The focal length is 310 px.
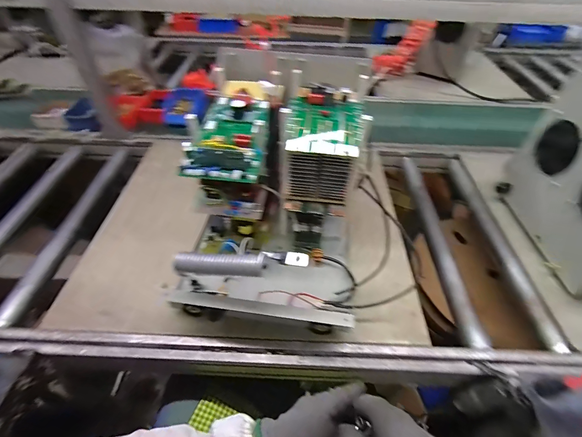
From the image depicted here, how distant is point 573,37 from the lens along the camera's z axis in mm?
1566

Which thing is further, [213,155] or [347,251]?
[347,251]

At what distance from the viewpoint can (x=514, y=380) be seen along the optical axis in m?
0.46

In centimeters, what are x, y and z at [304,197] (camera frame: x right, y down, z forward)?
(2.6, -4.1, 58.2)

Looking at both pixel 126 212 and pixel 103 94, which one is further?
pixel 103 94

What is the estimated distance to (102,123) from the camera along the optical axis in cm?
91.0

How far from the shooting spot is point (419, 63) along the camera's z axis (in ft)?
4.22

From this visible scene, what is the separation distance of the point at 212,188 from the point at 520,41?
1.92m

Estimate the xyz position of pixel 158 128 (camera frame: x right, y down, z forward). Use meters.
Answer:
(-0.428, -0.292, 0.990)

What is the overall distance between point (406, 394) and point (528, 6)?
6.233ft

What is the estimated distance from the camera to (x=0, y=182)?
792 millimetres

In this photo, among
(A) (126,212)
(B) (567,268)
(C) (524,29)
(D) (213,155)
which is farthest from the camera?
(C) (524,29)

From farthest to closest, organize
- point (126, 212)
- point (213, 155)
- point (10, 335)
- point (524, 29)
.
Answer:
point (524, 29) > point (126, 212) > point (10, 335) > point (213, 155)

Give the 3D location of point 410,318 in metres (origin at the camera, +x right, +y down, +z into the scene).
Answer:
(0.213, 0.179, 0.546)

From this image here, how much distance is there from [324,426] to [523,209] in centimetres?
67.4

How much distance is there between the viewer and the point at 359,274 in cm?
62.0

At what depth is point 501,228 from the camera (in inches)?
28.69

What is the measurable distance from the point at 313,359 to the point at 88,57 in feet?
2.83

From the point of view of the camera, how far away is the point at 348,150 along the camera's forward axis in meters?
0.49

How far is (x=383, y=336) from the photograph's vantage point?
538 millimetres

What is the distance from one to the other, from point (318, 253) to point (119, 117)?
0.78 m

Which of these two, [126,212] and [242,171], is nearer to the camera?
[242,171]

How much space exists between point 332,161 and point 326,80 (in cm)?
21.6
